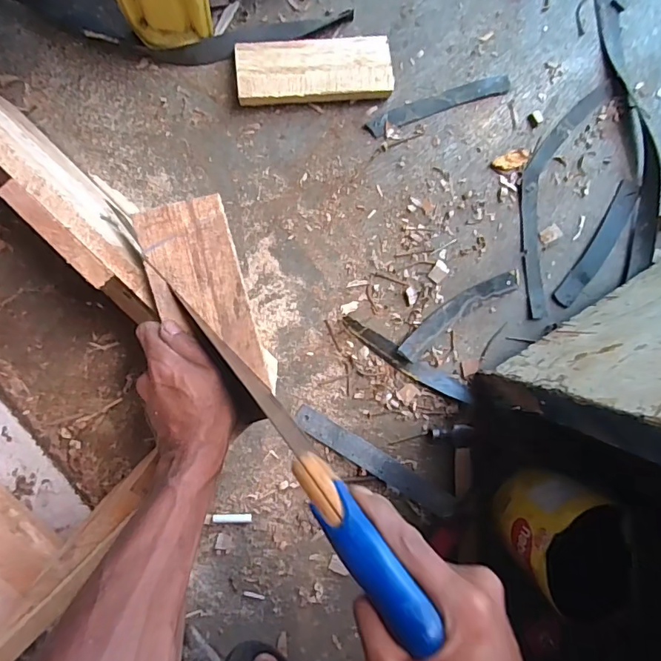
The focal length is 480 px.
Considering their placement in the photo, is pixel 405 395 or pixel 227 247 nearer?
pixel 227 247

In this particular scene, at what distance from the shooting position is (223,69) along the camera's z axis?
649 millimetres

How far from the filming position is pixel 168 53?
633mm

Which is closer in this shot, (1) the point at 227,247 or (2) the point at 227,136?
(1) the point at 227,247

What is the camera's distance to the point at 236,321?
429mm

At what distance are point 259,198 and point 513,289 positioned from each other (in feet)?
1.279

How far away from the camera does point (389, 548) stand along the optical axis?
28.0 centimetres

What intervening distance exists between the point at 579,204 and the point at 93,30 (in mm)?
710

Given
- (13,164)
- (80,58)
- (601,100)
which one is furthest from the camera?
(601,100)

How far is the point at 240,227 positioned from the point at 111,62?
0.885ft

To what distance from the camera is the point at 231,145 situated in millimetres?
666

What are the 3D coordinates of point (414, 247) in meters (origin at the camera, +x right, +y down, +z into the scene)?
(0.122, -0.120, 0.698)

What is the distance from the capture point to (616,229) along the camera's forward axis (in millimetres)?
716

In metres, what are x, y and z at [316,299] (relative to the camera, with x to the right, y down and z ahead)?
(-0.021, -0.044, 0.693)

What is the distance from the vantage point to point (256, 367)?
43.2cm

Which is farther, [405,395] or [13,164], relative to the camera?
[405,395]

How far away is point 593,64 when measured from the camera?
691 millimetres

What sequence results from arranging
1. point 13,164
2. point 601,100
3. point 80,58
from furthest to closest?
1. point 601,100
2. point 80,58
3. point 13,164

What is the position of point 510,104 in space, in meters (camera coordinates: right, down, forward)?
(0.259, -0.325, 0.691)

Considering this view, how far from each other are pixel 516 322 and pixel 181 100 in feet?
1.868

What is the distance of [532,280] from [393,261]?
0.690 feet

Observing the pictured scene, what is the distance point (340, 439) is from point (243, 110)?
48.2cm

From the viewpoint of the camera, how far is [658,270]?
657 mm
